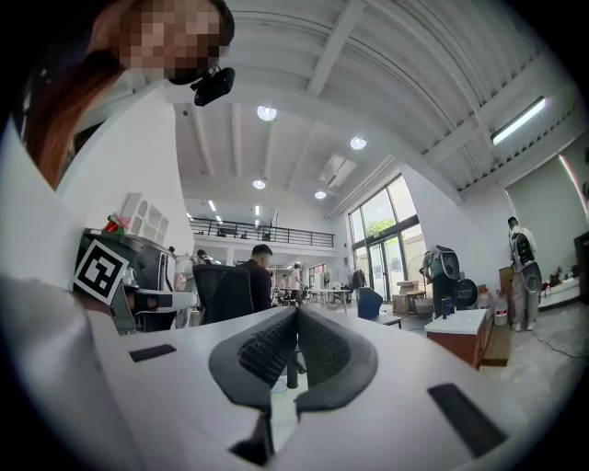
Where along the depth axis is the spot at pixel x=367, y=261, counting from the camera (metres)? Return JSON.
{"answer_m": 5.60}
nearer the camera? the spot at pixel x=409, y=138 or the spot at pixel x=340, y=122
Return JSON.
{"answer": "spot at pixel x=340, y=122"}
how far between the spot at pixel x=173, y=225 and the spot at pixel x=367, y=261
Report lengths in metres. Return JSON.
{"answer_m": 6.75}
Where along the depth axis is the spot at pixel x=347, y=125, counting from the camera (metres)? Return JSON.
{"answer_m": 1.25}
